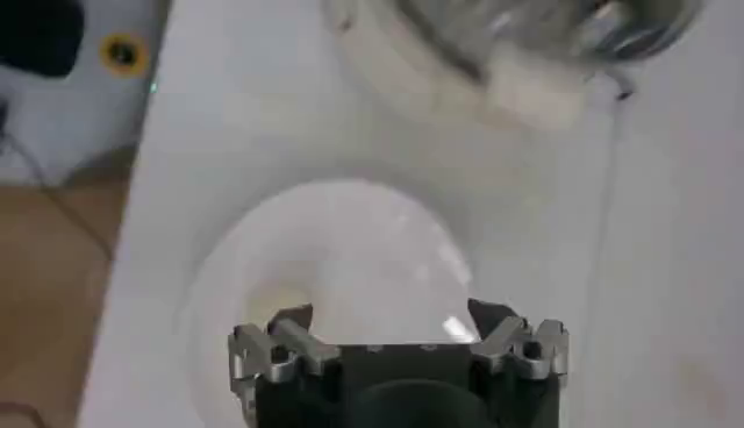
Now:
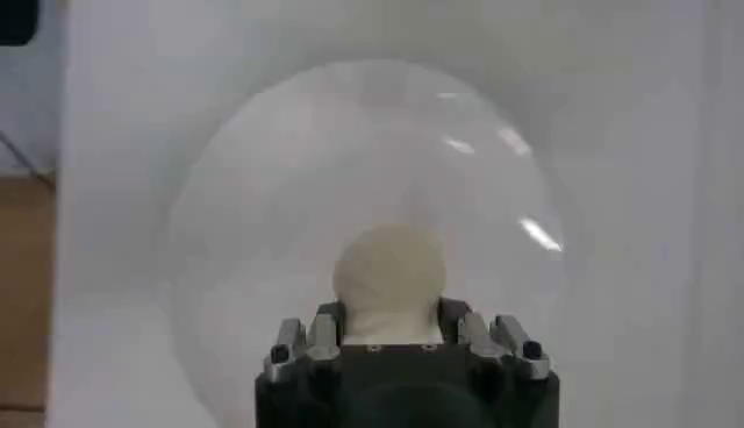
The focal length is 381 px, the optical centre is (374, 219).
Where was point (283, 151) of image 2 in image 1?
[280, 235]
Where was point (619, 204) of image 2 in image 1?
[527, 291]
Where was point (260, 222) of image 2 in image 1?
[257, 284]
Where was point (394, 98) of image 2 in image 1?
[365, 205]
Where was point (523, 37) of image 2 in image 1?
[467, 163]
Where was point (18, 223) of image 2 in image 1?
[15, 228]
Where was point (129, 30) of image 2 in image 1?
[184, 139]
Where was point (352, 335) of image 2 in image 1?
hidden
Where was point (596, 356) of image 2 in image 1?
hidden
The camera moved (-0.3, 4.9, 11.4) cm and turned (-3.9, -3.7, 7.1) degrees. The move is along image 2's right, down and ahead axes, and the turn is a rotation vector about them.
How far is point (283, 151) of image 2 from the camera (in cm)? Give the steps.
In image 1: (280, 235)
Lens distortion: small
With the camera's turn undone = (280, 235) rotated by (3.9, 3.7, -7.1) degrees = (307, 219)
Parallax in y = 219 - 151 = 68 px
Pixels from centre = 219 - 219 = 0 px
Depth = (focal length * move down - pixels from centre * move ahead) / parallax = (381 * 4.9 - 0 * 11.4) / 68 = (1866.9 - 0) / 68 = 1866.9 / 68 = 27.5 cm
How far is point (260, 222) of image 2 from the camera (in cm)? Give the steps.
In image 1: (257, 284)
Lens distortion: small
With the camera's turn undone = (257, 284) rotated by (3.9, 3.7, -7.1) degrees = (291, 269)
Parallax in y = 269 - 222 = 47 px
Pixels from centre = 269 - 219 = 50 px
Depth = (focal length * move down - pixels from centre * move ahead) / parallax = (381 * 4.9 - 50 * 11.4) / 47 = (1866.9 - 570) / 47 = 1296.9 / 47 = 27.6 cm
